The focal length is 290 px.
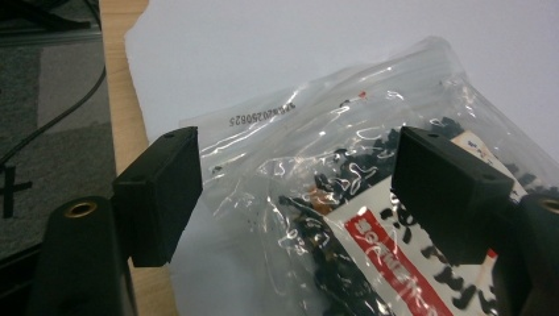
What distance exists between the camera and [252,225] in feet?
0.409

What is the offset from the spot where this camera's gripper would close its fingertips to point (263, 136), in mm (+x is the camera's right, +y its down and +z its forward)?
(-13, -7, 38)

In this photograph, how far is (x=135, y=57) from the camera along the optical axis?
6.66 inches

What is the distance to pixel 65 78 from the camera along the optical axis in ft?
3.122

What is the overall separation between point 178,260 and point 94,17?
1323 mm

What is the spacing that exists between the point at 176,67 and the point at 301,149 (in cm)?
9.1

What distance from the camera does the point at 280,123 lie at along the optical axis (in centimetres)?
15.2

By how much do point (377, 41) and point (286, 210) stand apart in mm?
154

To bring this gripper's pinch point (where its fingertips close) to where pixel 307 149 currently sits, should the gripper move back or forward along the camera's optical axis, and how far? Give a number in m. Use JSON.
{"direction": "forward", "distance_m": 0.033}

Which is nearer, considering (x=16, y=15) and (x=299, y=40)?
(x=299, y=40)

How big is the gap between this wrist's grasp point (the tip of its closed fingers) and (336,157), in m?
0.040

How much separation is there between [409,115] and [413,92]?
22 millimetres

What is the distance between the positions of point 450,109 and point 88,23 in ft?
4.232

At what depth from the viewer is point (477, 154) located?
147 millimetres

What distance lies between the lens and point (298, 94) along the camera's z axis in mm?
171

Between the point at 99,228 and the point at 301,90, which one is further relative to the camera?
the point at 301,90

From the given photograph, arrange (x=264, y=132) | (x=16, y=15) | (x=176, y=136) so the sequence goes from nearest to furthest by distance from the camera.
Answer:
(x=176, y=136), (x=264, y=132), (x=16, y=15)

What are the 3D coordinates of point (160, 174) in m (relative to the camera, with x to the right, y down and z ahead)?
(-0.031, 0.004, 0.075)

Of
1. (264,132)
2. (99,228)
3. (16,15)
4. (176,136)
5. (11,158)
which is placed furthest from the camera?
(16,15)

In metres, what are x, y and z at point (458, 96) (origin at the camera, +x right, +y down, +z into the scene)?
(0.119, -0.041, 0.190)

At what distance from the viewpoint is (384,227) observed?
0.395 ft

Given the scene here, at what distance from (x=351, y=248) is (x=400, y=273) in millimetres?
20

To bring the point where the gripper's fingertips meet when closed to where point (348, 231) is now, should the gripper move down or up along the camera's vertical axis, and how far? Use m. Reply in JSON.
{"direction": "down", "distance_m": 0.035}

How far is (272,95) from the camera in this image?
169 millimetres

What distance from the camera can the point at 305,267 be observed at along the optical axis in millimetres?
112

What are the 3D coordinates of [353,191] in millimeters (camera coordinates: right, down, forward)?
(33, 15, 129)

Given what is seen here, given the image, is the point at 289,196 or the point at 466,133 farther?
the point at 466,133
